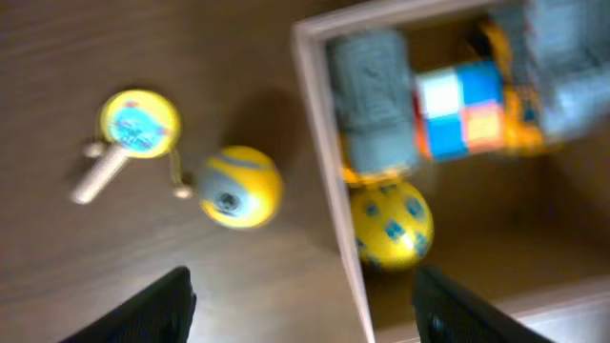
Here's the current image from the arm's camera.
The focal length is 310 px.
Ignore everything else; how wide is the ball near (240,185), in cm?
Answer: 5.5 cm.
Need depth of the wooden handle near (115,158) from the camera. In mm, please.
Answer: 233 mm.
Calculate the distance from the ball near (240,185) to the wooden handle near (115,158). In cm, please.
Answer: 10.7 cm.
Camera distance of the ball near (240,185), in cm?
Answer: 20.3 cm.
